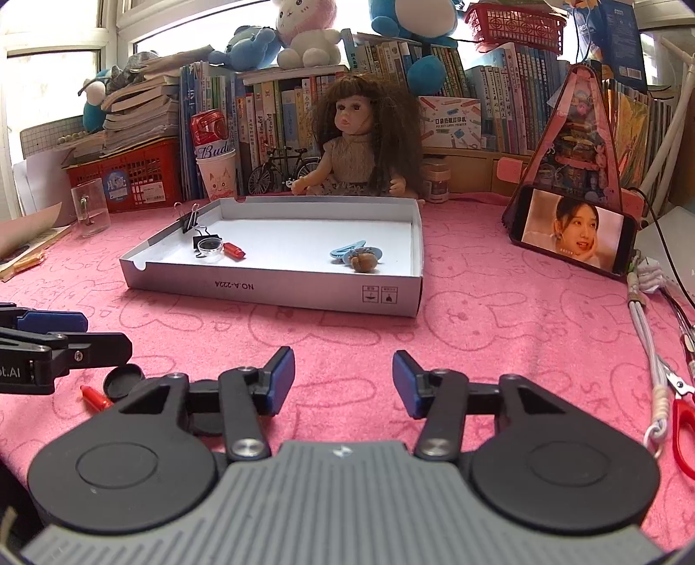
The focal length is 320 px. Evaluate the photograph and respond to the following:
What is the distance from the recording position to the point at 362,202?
17.27 inches

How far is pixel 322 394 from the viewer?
0.602 ft

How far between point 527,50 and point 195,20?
84.3 centimetres

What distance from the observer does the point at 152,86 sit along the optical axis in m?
0.493

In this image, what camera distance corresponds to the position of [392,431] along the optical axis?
0.158 metres

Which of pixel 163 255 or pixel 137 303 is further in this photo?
pixel 163 255

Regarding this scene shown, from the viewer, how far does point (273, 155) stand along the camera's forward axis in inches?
23.71

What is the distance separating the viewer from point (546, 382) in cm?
17.4

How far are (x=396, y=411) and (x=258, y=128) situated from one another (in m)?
0.596

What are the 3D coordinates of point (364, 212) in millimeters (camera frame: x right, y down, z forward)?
(28, -90, 442)

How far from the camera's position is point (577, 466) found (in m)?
0.041

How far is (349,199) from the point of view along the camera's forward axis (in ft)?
1.443

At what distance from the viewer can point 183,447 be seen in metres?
0.052

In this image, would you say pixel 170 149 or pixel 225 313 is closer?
pixel 225 313

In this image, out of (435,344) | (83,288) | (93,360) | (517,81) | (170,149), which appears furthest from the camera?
(170,149)

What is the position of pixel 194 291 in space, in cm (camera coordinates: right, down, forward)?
(-13.7, 1.3, 27.5)

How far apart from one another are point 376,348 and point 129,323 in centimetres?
21.7

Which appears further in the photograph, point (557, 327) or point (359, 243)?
point (359, 243)

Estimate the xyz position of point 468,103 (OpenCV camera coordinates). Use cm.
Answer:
(22.5, -31.4, 49.5)

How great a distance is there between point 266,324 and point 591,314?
0.286m

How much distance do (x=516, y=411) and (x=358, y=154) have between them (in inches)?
18.97

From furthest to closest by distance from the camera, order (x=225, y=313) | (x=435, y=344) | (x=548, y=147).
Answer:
(x=548, y=147) > (x=225, y=313) > (x=435, y=344)

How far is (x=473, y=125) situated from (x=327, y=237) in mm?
362
